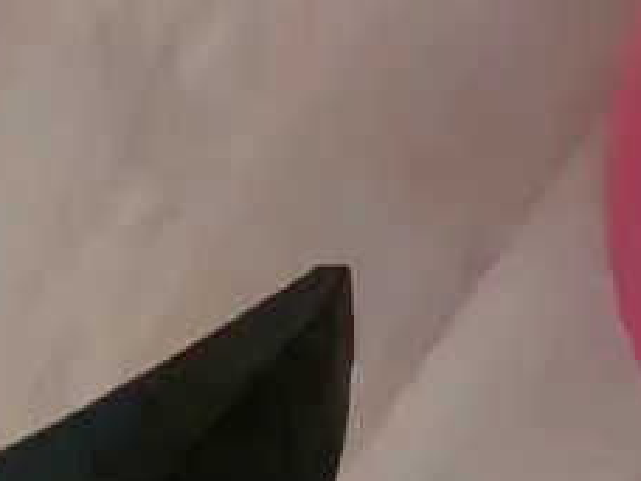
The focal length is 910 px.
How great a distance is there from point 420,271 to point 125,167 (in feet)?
0.191

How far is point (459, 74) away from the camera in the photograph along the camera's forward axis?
0.155 meters

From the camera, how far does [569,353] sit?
16.4 centimetres

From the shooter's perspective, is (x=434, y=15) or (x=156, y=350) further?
(x=156, y=350)

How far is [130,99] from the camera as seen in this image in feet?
0.574

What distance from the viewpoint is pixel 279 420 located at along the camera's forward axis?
0.083 meters

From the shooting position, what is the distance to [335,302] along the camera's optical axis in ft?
0.321

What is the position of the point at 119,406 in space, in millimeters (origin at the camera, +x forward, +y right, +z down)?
(75, -15, 12)

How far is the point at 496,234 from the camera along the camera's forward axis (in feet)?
0.531

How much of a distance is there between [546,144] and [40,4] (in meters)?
0.095

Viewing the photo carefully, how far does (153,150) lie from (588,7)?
0.084 m

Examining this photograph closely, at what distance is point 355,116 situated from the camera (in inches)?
6.42

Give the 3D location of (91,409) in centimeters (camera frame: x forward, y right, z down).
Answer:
(7.6, -1.7, 1.3)

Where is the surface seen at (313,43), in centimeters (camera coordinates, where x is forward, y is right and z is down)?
(16.1, -0.1, -3.5)

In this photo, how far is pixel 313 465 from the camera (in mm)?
94

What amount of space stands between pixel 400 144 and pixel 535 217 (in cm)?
2.7

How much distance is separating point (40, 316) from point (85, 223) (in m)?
0.022

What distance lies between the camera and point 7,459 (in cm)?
6.9

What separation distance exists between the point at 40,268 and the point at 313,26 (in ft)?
0.240
